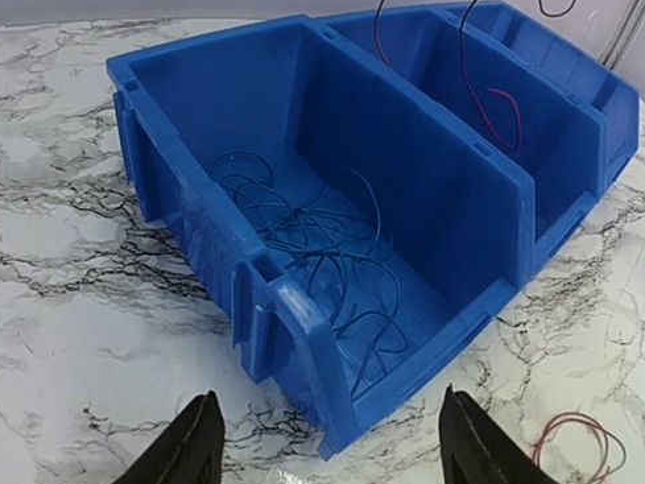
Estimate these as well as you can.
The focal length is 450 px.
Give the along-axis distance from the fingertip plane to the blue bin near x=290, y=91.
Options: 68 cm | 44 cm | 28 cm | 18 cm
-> 28 cm
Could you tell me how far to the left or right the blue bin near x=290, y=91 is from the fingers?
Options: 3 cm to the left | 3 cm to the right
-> 3 cm to the left
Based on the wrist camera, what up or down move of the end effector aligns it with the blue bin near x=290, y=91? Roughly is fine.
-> 1 cm up
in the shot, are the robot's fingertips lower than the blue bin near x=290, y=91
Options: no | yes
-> yes
